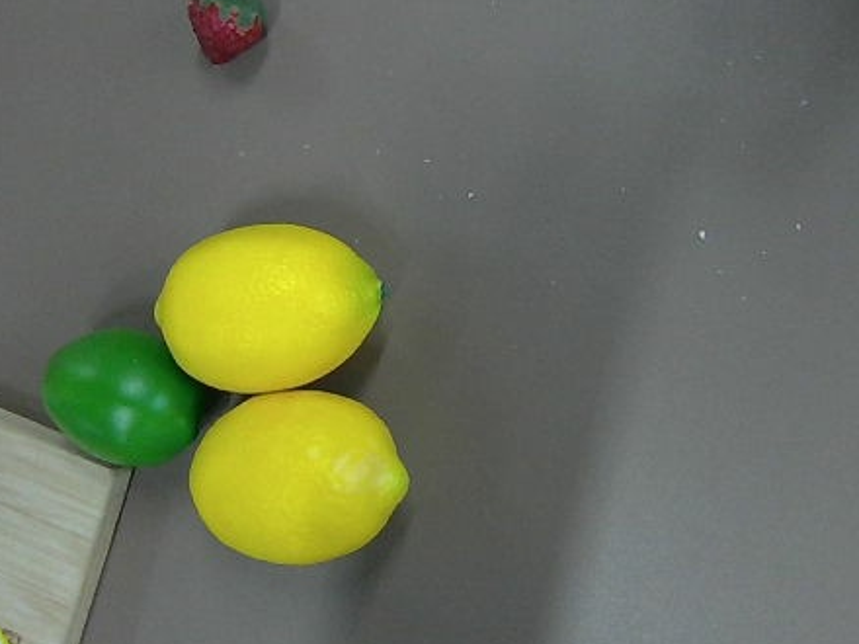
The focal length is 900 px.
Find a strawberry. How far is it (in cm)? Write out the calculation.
Position in the image: (223, 10)
Endpoints: (195, 32), (260, 0)
Size in pixels = √((260 - 195)² + (32 - 0)²) = 72 px
True size ≈ 3.1 cm
Distance = focal length × true size / size in pixels = 900 × 3.1 / 72 = 38.8 cm
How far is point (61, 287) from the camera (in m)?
0.418
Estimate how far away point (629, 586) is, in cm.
36.3
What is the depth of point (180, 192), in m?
0.410
